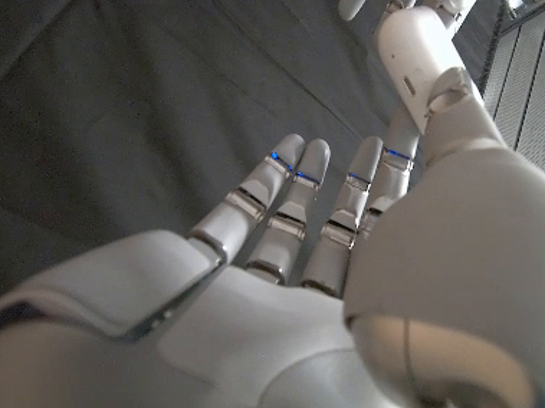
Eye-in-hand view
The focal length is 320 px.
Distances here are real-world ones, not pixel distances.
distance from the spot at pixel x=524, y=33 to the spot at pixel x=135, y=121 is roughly 89.1 inches
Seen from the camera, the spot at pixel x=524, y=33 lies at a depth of 67.1 inches.
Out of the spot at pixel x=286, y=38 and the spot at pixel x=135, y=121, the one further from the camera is the spot at pixel x=286, y=38.
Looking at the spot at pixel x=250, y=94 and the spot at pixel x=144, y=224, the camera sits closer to the spot at pixel x=144, y=224.
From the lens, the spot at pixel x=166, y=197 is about 19.8 inches away.
